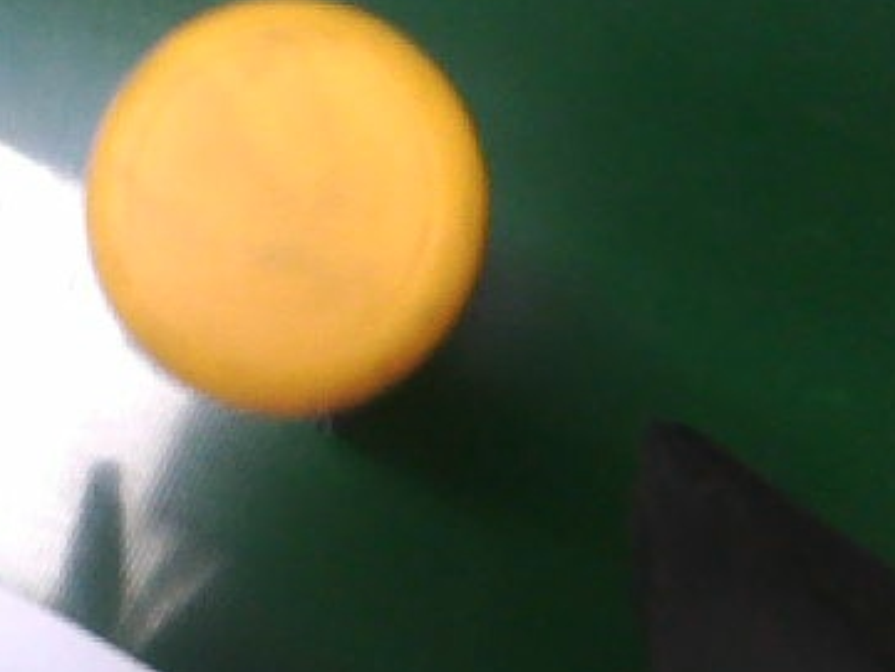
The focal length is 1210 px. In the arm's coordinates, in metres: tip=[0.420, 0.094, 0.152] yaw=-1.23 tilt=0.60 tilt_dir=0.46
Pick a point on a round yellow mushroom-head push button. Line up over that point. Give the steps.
Round yellow mushroom-head push button: at (288, 194)
Where the gripper would land: (324, 520)
Gap right in the picture ~ 0.002 m
Gap up in the picture ~ 0.028 m
Picture right, in the arm's axes = (cos(yaw), sin(yaw)) = (cos(-1.23), sin(-1.23)) = (0.334, -0.942)
Picture up, in the arm's axes = (-sin(yaw), cos(yaw)) = (0.942, 0.334)
Move = gap right * picture right + gap up * picture up = 0.002 * (0.334, -0.942) + 0.028 * (0.942, 0.334) = (0.027, 0.007) m
New position = tip + move = (0.420, 0.094) + (0.027, 0.007) = (0.447, 0.101) m
Length of the move = sqrt(0.027**2 + 0.007**2) = 0.028 m
Already lined up (within 0.02 m)? 0.028 >= 0.02, so no
